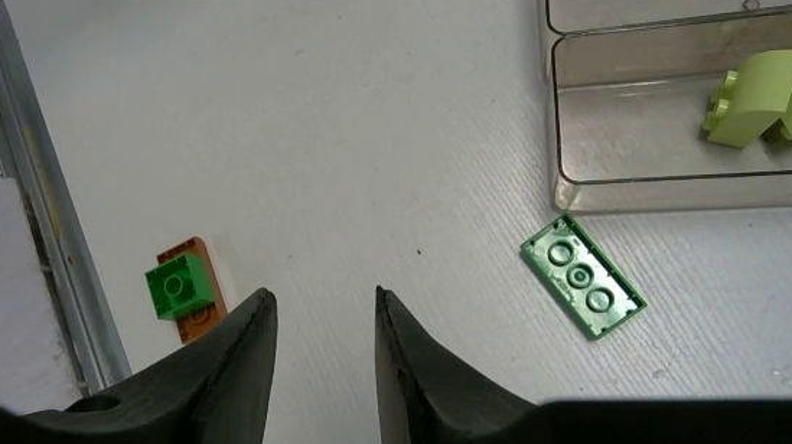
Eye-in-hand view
From the fingertips, how far forward (along the gripper axis) is the bright green lego at (x=766, y=94), in cm? Round it. 14 centimeters
what sideways move puts the gripper in line with the bright green lego at (x=766, y=94), in cm? Round it. right: 20 centimeters
